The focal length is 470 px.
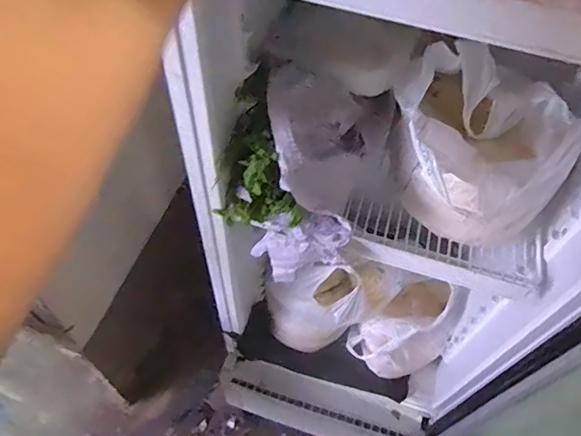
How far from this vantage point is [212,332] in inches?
59.74

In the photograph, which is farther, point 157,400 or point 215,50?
point 157,400

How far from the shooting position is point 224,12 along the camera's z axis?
46.3 centimetres

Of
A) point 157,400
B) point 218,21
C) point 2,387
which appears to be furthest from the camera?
point 157,400

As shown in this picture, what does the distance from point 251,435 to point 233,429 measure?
5.8 cm

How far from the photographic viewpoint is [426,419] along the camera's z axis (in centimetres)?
106.4

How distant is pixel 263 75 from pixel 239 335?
66.4 centimetres

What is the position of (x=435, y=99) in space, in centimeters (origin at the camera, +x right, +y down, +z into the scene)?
(23.4, -18.9, 73.9)

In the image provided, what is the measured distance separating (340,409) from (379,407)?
88 mm

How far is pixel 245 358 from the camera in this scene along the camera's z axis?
1.063 meters

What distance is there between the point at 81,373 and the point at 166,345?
0.555 metres

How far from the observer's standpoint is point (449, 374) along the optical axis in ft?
3.433

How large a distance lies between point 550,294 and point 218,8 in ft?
1.746

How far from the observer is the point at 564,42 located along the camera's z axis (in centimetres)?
34.0

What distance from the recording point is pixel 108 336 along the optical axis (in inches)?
56.90

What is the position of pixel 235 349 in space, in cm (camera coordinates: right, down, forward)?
(-12.4, 30.0, 106.7)

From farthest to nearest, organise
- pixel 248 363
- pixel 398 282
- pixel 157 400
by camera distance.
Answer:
pixel 157 400
pixel 248 363
pixel 398 282

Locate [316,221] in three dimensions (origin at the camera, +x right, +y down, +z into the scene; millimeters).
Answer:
(34, 5, 604)

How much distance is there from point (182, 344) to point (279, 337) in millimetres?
578

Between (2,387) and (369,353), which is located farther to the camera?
(369,353)

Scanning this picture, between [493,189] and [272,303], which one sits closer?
[493,189]

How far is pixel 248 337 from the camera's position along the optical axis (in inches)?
41.71

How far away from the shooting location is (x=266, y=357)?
105.9cm
